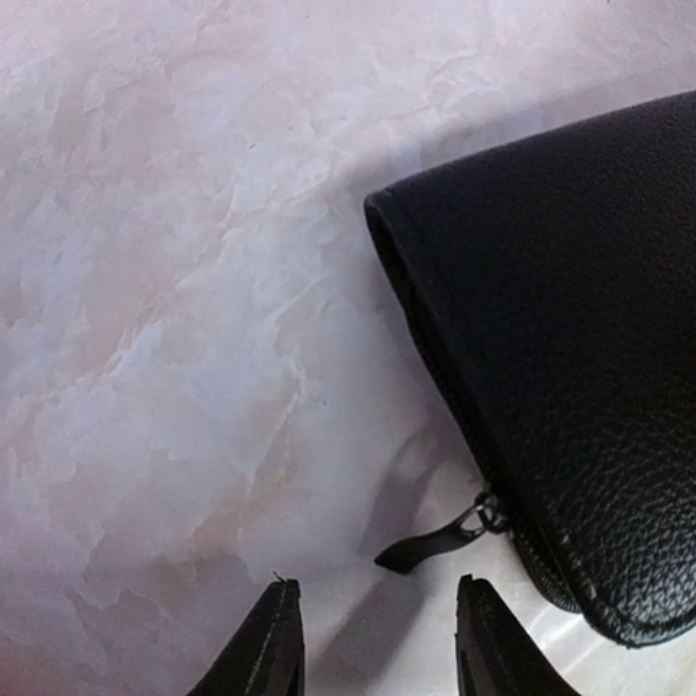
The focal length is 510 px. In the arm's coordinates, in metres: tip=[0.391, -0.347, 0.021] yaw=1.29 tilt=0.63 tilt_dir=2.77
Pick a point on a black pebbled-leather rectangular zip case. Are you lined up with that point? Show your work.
Black pebbled-leather rectangular zip case: at (614, 279)
Spot straight below the gripper: (375, 586)
Offset right in the image ≈ 0.044 m
Offset up in the image ≈ 0.062 m
Image right, in the arm's axes = (cos(yaw), sin(yaw)) = (cos(1.29), sin(1.29)) = (0.277, 0.961)
Image up, in the arm's axes = (-sin(yaw), cos(yaw)) = (-0.961, 0.277)
Move = offset right * image right + offset up * image up = 0.044 * (0.277, 0.961) + 0.062 * (-0.961, 0.277) = (-0.047, 0.059) m
New position = tip + move = (0.391, -0.347) + (-0.047, 0.059) = (0.344, -0.288) m
Distance to move = sqrt((-0.047)^2 + 0.059^2) = 0.075 m
Lined up (within 0.02 m)? 0.075 >= 0.02, so no
